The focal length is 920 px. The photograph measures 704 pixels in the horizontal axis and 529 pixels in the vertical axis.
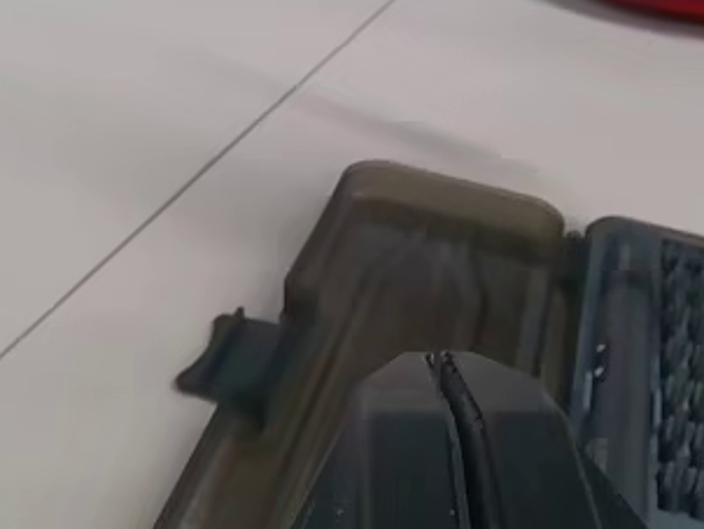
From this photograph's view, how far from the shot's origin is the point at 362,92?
1.339ft

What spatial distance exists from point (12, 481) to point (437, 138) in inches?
8.81

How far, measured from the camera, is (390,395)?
7.7cm

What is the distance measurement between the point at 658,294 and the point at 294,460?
0.424ft

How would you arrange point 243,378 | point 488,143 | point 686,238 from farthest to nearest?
1. point 488,143
2. point 686,238
3. point 243,378

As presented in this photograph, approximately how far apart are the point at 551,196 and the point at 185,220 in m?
0.140

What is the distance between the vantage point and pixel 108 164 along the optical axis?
1.127 feet

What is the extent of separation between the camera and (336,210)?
32.3 centimetres

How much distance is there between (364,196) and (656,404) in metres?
0.130

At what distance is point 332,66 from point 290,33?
0.119 feet

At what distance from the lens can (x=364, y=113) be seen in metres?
0.393

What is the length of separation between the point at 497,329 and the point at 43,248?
0.492 feet

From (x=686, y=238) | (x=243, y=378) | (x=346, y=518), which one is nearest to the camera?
(x=346, y=518)

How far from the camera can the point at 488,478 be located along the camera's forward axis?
0.222ft

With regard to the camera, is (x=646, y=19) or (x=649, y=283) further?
(x=646, y=19)

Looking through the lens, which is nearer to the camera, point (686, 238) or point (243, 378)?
point (243, 378)

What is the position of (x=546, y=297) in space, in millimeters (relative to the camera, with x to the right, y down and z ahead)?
(62, 11, 293)

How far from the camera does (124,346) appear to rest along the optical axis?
26.9cm

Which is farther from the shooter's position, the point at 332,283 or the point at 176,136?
the point at 176,136

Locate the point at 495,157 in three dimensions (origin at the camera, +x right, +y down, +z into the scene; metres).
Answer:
(0.058, -0.043, 0.376)

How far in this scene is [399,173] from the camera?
34.4 centimetres

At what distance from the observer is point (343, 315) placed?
280 millimetres

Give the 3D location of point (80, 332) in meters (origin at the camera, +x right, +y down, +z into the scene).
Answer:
(-0.081, 0.021, 0.272)
